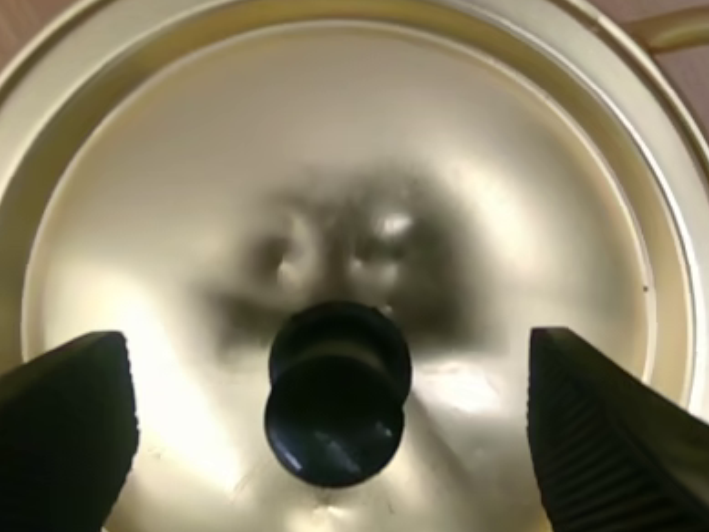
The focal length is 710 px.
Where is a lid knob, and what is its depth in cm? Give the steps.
Position in the image: (339, 359)
Edges: (272, 390), (403, 400)
Apparent size = sqrt((403 - 272)^2 + (400 - 390)^2) = 131 px
Real size: about 2.2 cm
Depth = focal length * real size / apparent size = 710 * 2.2 / 131 = 11.9 cm
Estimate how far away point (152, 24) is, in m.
0.134
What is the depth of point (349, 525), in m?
0.150
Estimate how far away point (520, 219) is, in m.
0.146
